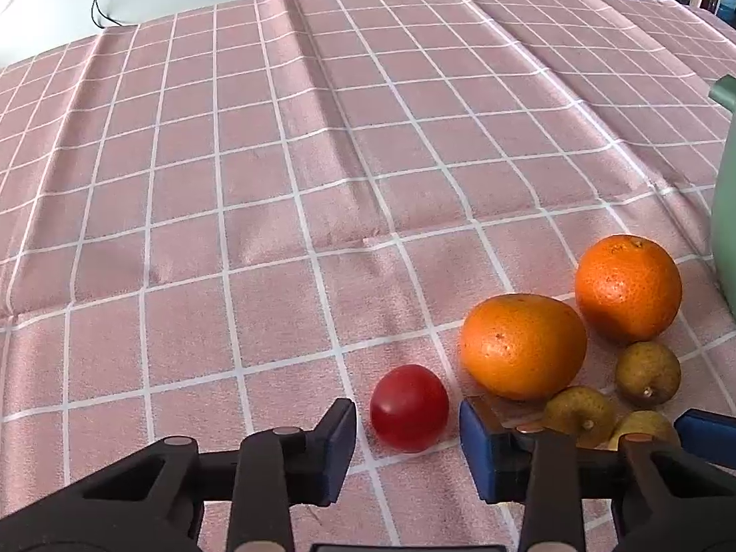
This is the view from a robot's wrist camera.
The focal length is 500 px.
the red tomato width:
2.6 centimetres
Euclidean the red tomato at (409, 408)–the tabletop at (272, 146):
17.4 centimetres
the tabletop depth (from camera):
26.0 centimetres
